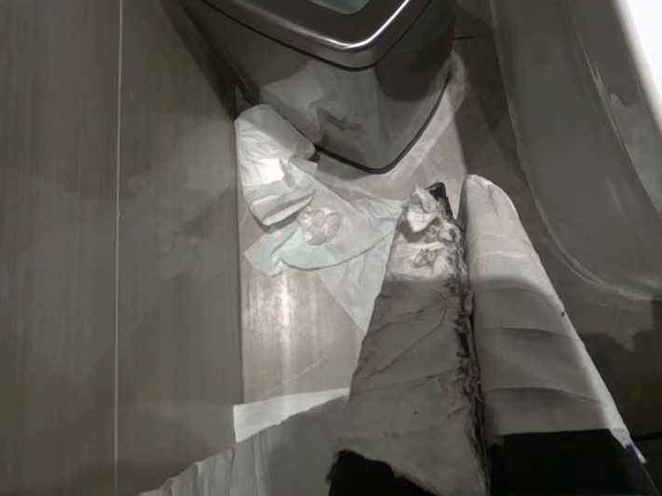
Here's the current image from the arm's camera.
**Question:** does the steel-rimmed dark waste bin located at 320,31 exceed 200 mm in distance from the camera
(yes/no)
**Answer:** Yes.

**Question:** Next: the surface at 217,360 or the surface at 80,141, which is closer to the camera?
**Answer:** The surface at 80,141.

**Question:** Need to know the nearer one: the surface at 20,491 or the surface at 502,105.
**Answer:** The surface at 20,491.

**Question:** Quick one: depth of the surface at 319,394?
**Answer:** ~680 mm.

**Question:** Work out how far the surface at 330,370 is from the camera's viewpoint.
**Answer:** ~687 mm.

